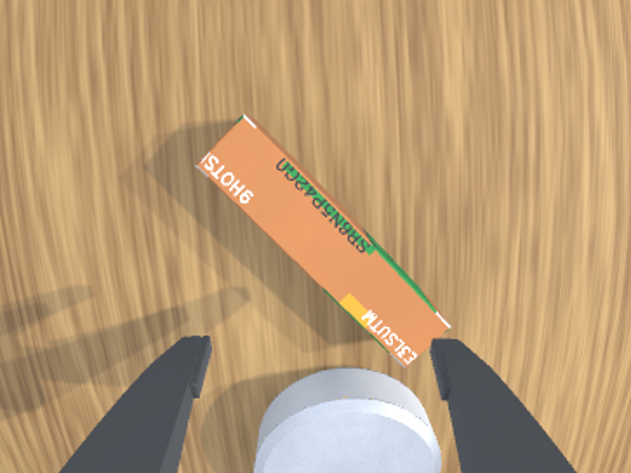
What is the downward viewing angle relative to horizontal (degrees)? Around 78°.
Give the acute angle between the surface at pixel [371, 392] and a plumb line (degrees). Around 1°.
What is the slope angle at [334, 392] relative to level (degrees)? Around 89°.
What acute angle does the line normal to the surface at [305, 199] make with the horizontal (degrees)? Around 90°.
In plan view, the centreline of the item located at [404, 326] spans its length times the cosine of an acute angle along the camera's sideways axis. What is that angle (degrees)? Around 46°.
